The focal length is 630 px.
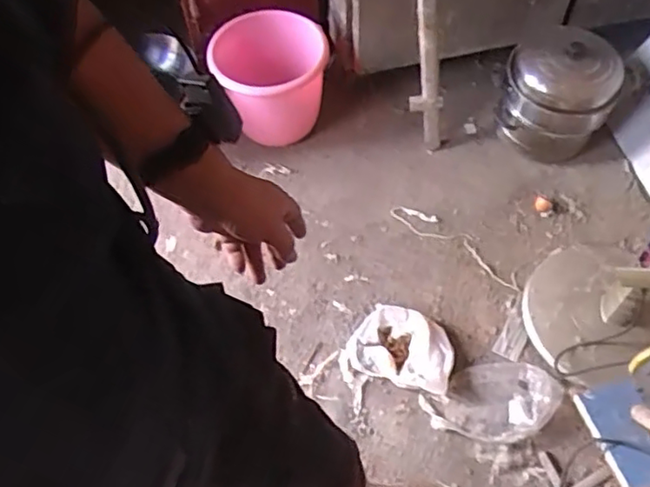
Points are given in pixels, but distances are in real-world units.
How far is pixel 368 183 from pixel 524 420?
2.266 feet

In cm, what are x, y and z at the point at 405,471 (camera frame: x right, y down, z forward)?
(16.0, 45.5, 125.8)

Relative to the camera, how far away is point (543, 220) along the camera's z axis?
154.2cm

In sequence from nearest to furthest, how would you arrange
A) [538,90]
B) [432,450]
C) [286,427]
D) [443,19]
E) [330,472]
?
1. [286,427]
2. [330,472]
3. [432,450]
4. [538,90]
5. [443,19]

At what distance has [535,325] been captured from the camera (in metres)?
1.39

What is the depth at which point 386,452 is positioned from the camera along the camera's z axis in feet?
4.20

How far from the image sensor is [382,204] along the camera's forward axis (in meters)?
1.59

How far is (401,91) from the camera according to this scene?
1.67 metres

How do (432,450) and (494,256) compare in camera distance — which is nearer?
(432,450)

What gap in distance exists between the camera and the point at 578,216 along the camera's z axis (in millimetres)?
1548

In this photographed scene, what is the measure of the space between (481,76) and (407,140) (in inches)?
10.59

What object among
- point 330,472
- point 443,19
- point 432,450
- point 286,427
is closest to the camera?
point 286,427

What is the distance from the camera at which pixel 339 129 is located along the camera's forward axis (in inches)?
66.73

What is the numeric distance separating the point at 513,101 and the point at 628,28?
0.40 meters

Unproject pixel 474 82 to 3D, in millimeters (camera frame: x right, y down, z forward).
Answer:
(405, -438, 1713)

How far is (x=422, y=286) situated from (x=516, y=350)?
24.7cm

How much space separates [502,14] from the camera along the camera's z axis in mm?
1569

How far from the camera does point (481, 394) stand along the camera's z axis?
1.31 m

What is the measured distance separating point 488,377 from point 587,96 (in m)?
0.66

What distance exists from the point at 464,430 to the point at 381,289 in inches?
14.04

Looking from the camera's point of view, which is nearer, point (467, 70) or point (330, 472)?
point (330, 472)

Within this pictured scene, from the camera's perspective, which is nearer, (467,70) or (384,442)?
(384,442)

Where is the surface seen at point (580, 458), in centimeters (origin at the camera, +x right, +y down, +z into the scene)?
(49.3, 41.6, 121.8)
